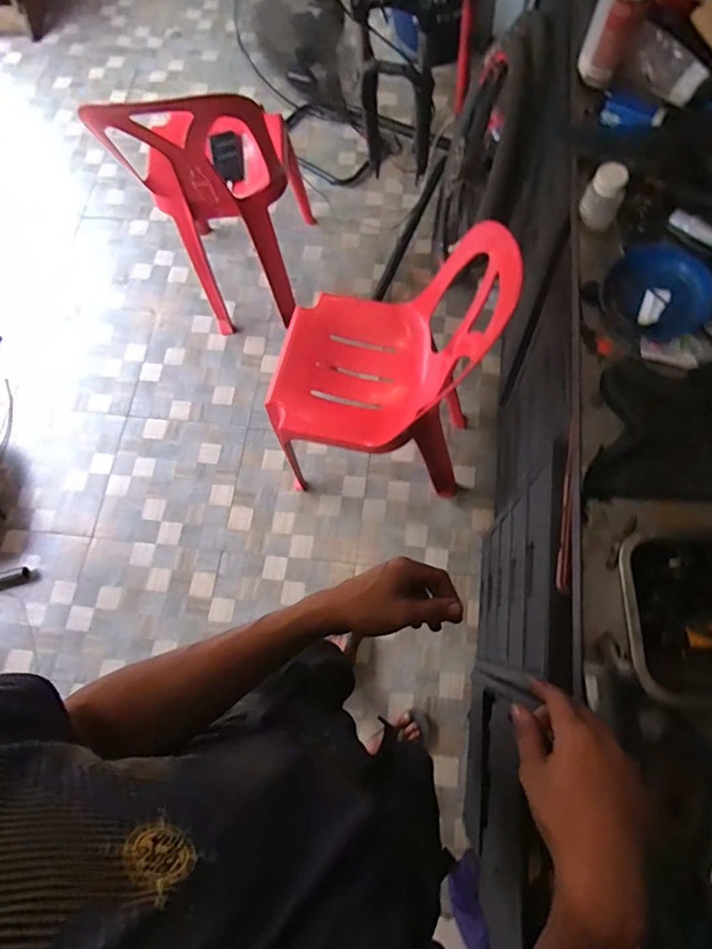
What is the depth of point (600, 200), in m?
0.696
